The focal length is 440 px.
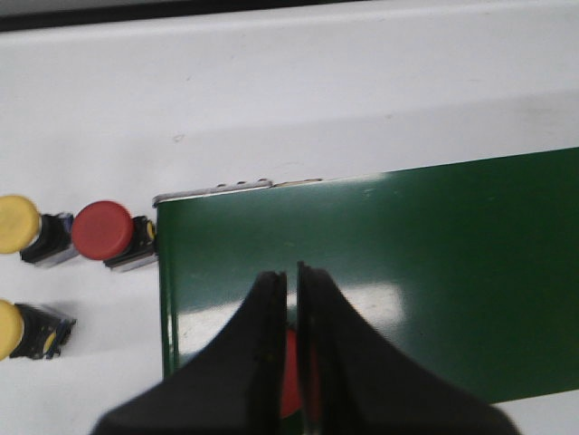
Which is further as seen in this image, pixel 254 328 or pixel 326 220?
pixel 326 220

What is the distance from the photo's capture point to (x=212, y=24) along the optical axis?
0.405m

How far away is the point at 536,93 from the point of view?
38.5 centimetres

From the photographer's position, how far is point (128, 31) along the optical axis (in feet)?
1.320

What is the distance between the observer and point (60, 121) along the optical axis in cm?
38.0

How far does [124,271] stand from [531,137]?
348 mm

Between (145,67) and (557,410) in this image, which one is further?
(145,67)

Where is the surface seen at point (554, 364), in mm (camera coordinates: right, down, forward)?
(156, 99, 264)

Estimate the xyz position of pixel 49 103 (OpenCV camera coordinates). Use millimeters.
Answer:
(-207, -80, 385)

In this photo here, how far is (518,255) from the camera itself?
282mm

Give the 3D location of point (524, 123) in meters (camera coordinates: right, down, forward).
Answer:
(0.197, -0.062, 0.377)

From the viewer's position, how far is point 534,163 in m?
0.297

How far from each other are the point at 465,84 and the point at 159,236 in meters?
0.285

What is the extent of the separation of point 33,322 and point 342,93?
0.952ft

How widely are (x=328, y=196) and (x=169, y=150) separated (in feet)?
0.507

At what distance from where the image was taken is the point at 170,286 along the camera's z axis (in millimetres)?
276

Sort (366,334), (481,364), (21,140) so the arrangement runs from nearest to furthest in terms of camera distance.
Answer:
1. (366,334)
2. (481,364)
3. (21,140)

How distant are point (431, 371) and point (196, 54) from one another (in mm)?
313

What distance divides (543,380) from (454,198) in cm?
11.8

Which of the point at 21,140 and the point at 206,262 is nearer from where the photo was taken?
the point at 206,262

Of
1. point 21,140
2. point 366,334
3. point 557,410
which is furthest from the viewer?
point 21,140

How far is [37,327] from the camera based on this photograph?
11.73 inches

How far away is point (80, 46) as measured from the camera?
15.70 inches
